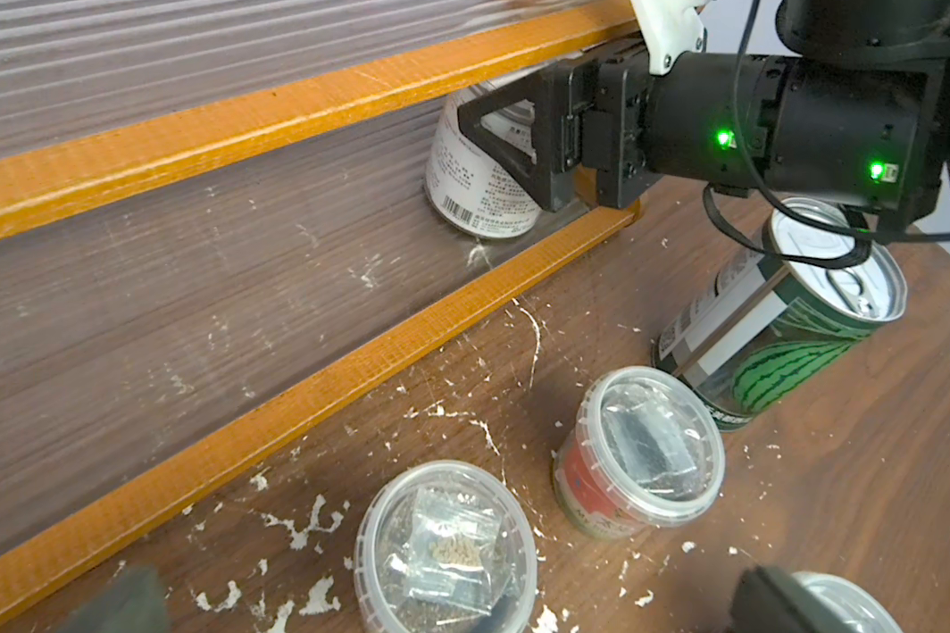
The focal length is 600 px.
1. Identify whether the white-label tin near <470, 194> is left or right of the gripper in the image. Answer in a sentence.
Compared with the jaws, the white-label tin near <470, 194> is off to the right.
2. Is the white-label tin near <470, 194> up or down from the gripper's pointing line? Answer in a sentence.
In the tool frame, the vertical direction toward the white-label tin near <470, 194> is down.
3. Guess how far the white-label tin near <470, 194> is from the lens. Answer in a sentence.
The scene depth at the white-label tin near <470, 194> is 365 millimeters.
